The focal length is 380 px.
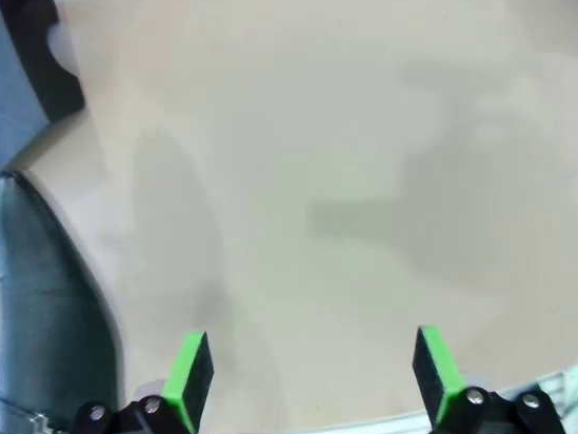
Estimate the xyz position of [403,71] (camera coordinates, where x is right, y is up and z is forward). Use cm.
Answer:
(8.7, 11.3, 27.1)

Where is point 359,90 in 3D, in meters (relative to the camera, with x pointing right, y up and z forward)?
(0.054, 0.099, 0.283)

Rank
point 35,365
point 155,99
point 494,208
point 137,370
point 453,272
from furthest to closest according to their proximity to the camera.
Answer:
point 137,370 → point 155,99 → point 453,272 → point 494,208 → point 35,365

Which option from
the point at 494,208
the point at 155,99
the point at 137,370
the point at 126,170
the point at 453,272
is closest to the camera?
the point at 494,208

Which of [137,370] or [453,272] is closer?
[453,272]

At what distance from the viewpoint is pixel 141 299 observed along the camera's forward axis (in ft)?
1.28

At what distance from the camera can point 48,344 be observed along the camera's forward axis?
18.9cm

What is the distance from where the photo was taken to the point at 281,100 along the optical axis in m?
0.30

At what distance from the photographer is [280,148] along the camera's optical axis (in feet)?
1.02

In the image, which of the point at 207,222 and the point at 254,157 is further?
the point at 207,222

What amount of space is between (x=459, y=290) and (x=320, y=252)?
12.4 centimetres

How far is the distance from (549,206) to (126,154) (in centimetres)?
38.7

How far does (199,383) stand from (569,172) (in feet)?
1.00

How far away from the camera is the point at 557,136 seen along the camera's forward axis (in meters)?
0.25

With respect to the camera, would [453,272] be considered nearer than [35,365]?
No

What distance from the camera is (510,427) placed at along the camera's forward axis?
0.247 ft

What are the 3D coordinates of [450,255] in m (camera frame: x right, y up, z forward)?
(0.132, -0.031, 0.293)

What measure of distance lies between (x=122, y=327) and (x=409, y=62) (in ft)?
1.33

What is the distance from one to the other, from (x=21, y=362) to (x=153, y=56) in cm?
27.9

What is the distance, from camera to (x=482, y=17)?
24.2 cm

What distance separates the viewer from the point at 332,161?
30.2 cm

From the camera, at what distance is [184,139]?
33.3 cm

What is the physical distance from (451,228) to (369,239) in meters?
0.07
